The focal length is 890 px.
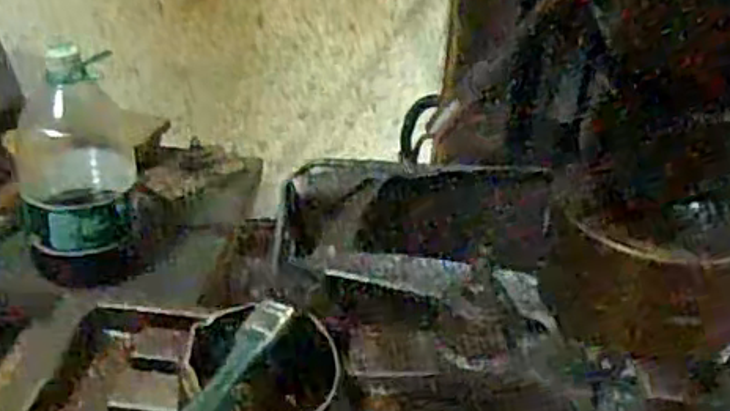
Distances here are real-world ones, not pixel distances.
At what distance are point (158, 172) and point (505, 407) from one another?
1.050m

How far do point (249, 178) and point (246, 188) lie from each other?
1.9cm

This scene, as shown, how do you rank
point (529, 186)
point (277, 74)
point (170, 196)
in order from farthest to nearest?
point (277, 74) > point (170, 196) > point (529, 186)

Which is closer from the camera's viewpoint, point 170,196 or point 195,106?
point 170,196

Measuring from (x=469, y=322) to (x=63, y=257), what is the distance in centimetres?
86.6

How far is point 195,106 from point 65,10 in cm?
31.5

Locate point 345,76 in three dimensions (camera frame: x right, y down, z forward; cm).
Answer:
(-3.8, -24.7, 170.1)

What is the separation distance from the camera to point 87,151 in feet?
4.372

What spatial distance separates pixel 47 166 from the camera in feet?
4.269

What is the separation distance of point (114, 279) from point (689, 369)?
3.242ft

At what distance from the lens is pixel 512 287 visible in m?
0.650

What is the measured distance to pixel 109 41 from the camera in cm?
173.9

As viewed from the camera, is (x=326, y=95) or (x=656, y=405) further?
(x=326, y=95)

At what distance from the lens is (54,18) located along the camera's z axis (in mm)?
1747

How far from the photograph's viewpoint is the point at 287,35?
1.666 m

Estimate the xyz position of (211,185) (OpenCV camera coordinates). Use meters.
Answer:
(-0.274, -0.037, 1.589)

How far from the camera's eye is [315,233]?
83.7 centimetres

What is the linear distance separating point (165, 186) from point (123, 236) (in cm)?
17.3

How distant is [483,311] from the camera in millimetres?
637

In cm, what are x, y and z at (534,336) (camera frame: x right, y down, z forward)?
(11.6, 9.0, 61.5)

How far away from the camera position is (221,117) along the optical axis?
5.650 feet

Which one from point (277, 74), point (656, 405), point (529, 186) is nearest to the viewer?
point (656, 405)

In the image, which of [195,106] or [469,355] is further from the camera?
[195,106]
